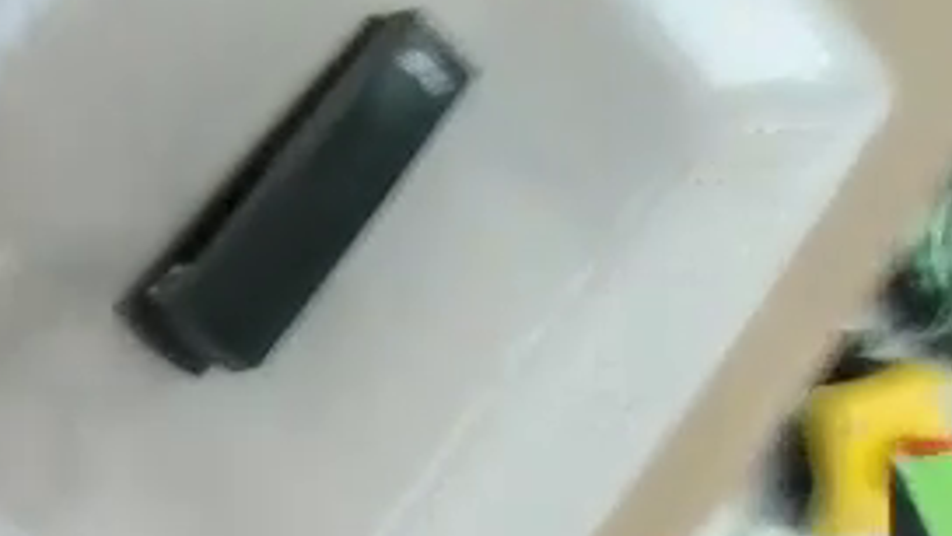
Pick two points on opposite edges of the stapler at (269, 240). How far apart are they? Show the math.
Real span ~ 12.7 cm
Endpoints: (166, 358), (445, 40)
Span in the image = sqrt((445 - 166)**2 + (358 - 40)**2) = 423 px
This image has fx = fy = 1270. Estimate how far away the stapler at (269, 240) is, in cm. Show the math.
Depth = focal length * real span / span in the image = 1270 * 12.7 / 423 = 38.1 cm
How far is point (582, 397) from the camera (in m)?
0.412
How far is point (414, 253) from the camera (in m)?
0.429
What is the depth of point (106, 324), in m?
0.370
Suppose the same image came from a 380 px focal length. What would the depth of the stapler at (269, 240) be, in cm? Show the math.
Depth = focal length * real span / span in the image = 380 * 12.7 / 423 = 11.4 cm
